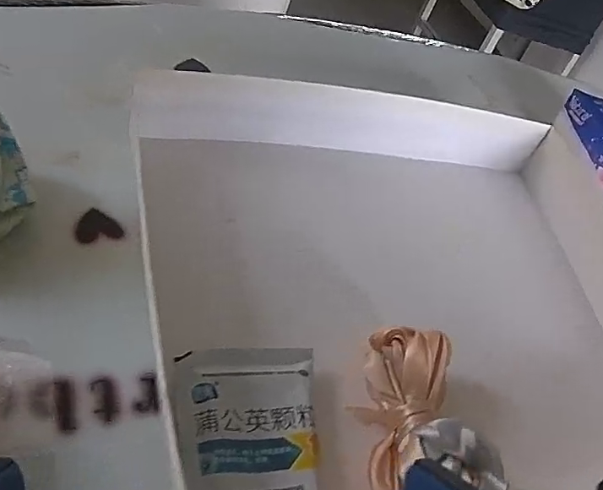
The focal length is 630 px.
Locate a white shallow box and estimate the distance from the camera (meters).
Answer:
(351, 118), 0.421 meters

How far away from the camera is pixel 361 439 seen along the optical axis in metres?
0.30

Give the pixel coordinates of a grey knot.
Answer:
(462, 453)

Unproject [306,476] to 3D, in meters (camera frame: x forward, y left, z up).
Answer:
(0.262, -0.004, -0.100)

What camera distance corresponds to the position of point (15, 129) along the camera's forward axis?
364 mm

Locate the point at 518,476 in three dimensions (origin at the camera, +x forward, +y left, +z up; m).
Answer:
(0.314, -0.121, -0.122)

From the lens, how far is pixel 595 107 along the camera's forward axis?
52.5 cm

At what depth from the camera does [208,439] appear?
262mm

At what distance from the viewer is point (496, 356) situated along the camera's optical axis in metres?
0.36

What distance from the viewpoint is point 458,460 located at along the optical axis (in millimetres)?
268

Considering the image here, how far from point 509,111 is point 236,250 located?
35.0cm

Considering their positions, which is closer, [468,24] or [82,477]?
[82,477]

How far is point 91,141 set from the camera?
37.6cm

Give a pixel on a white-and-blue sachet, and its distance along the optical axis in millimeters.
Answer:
(256, 448), 266 millimeters

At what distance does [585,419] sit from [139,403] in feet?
0.88

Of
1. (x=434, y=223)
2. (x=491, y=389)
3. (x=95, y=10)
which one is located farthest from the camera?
(x=95, y=10)

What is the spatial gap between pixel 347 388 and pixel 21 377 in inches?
6.30

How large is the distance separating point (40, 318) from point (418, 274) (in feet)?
0.72

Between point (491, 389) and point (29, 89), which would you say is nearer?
point (491, 389)

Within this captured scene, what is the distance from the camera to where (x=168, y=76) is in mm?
360
